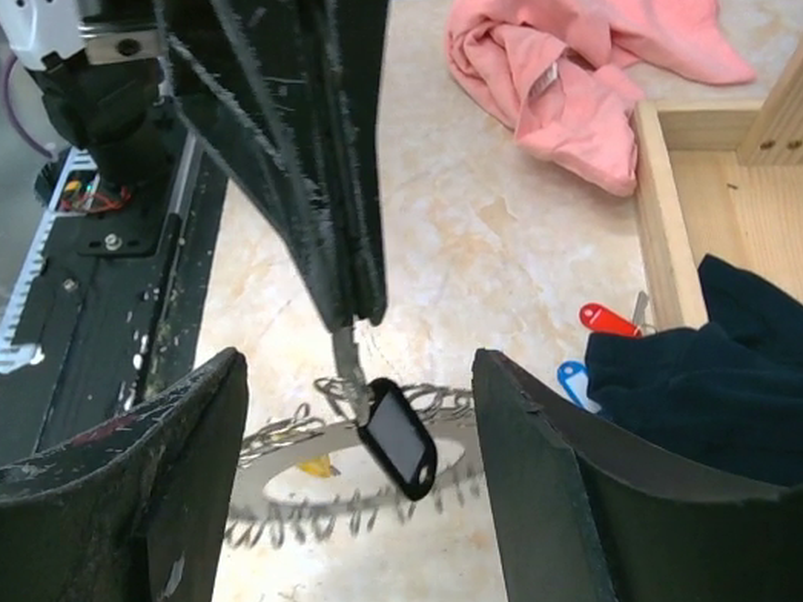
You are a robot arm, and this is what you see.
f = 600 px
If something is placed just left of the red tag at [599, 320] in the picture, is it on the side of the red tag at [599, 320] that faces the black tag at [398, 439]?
Yes
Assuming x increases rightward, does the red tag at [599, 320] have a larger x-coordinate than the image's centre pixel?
Yes
